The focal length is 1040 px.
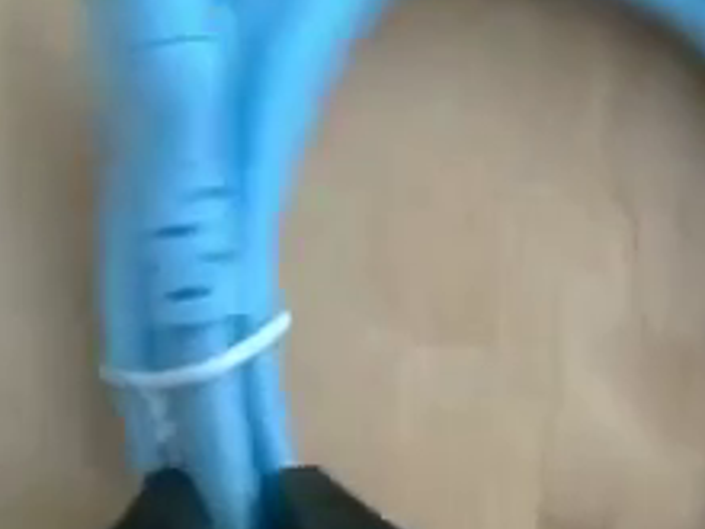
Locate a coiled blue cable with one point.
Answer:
(543, 232)

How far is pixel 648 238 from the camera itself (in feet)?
0.532

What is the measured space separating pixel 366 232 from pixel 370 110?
0.052 ft

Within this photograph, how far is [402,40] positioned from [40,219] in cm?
5.6

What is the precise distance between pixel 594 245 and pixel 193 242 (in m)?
0.074

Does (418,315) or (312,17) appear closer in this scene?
(312,17)

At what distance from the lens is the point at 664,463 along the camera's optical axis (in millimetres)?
159

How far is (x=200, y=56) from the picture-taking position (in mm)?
101

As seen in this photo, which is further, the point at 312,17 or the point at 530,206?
the point at 530,206

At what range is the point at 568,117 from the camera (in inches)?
6.17

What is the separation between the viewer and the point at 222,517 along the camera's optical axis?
0.327 ft

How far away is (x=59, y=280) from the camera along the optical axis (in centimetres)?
11.3

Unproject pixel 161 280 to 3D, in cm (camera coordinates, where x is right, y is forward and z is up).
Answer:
(-1.9, 9.9, -0.2)

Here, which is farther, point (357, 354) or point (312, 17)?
point (357, 354)

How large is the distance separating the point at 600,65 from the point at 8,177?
0.090m

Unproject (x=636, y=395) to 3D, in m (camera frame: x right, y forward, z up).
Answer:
(0.039, 0.157, -0.019)

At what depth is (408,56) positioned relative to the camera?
143 millimetres

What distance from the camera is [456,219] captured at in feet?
0.473
